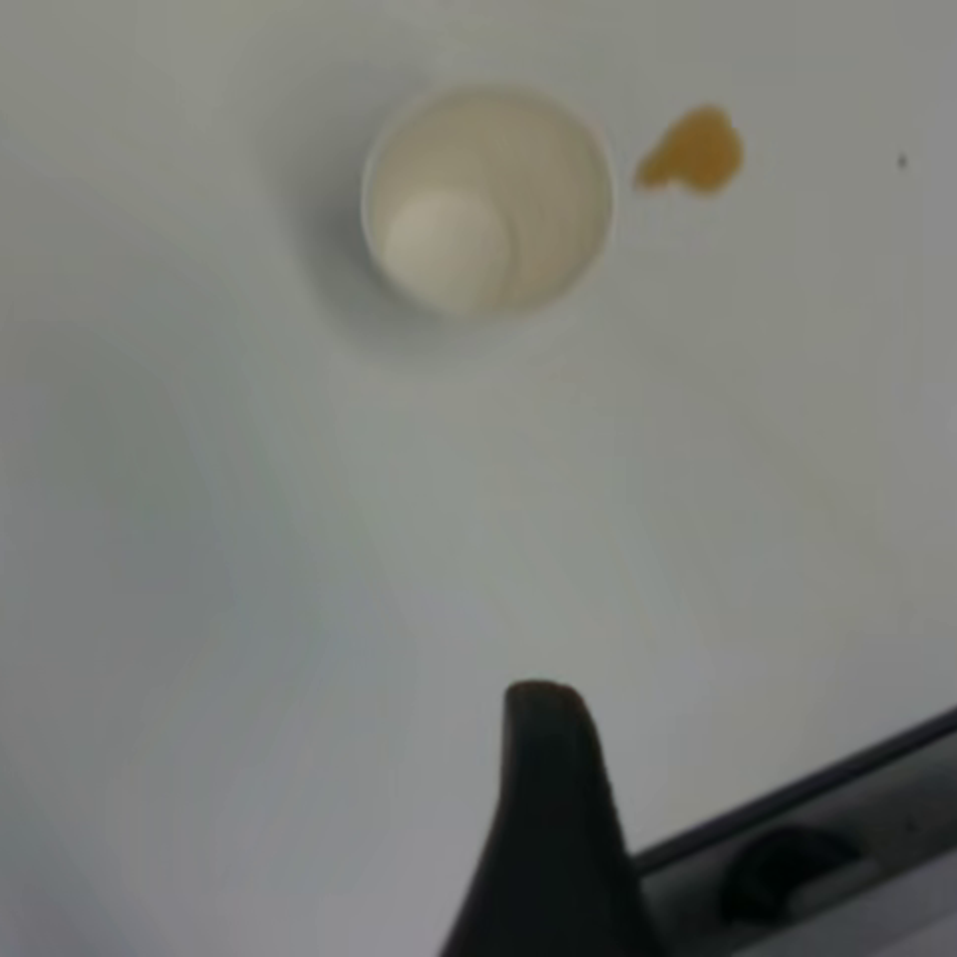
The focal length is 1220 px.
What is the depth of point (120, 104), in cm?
54.4
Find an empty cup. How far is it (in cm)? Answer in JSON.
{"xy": [483, 202], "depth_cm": 55.0}
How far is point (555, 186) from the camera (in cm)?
55.3
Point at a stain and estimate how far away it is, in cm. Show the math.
Pixel: (692, 152)
Endpoints: (664, 135), (725, 186)
Size in pixels = √((725 - 664)² + (186 - 135)²) = 80 px
Physical size ≈ 3.6 cm
Depth = focal length · physical size / size in pixels = 1220 · 3.6 / 80 = 54.9 cm
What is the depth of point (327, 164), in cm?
54.9
